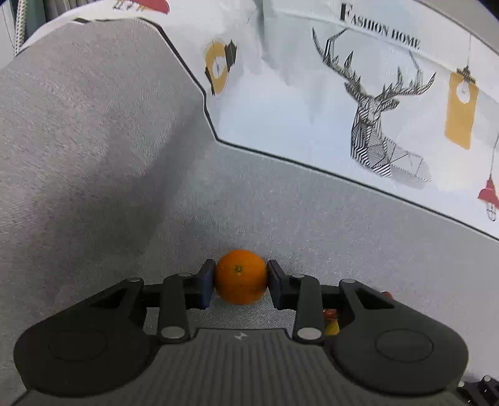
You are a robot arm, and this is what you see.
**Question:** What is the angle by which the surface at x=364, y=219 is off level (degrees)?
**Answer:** 0 degrees

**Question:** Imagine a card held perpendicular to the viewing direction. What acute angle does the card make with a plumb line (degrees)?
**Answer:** 59 degrees

